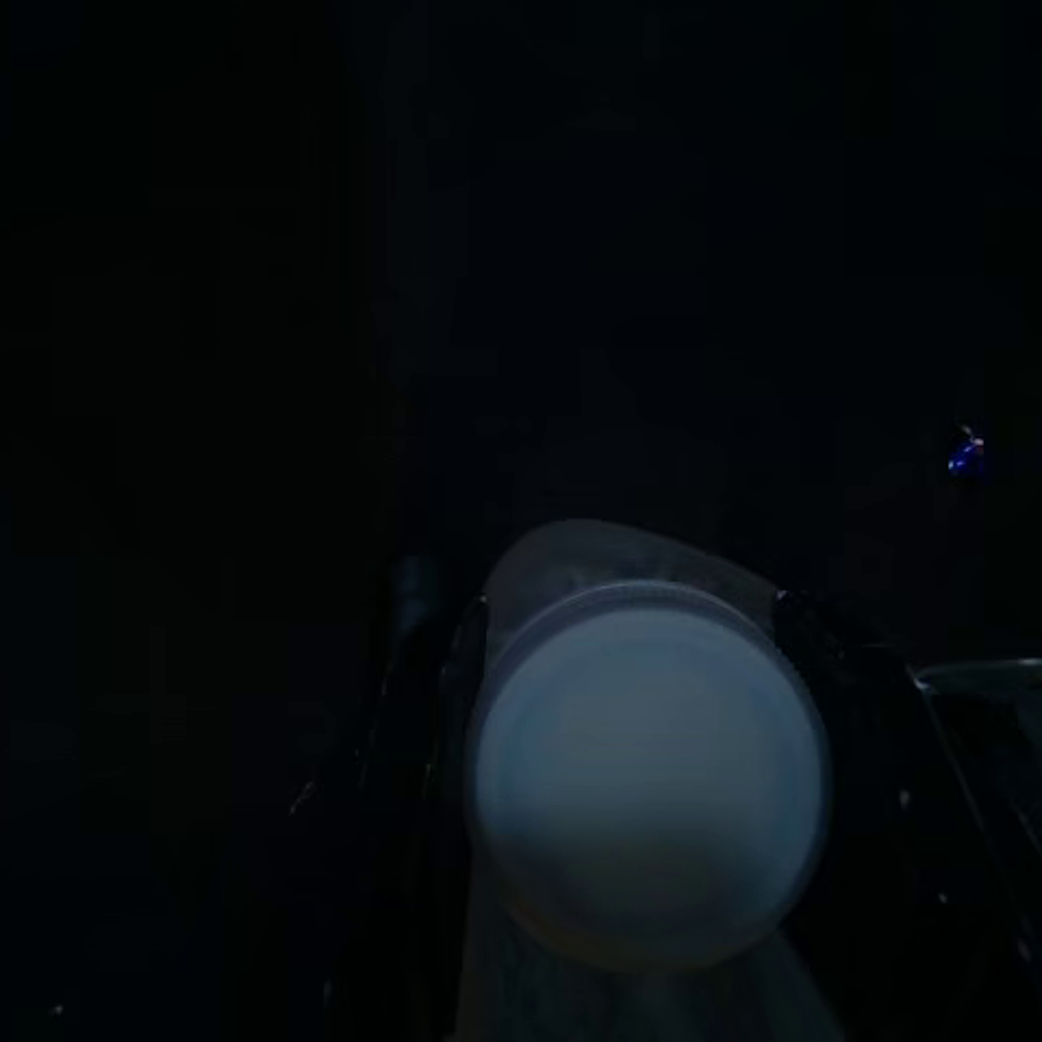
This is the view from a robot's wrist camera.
Could you tell me whether the round white-lidded tub located at column 650, row 791 would fit into a gap 10 mm wide?
=> No.
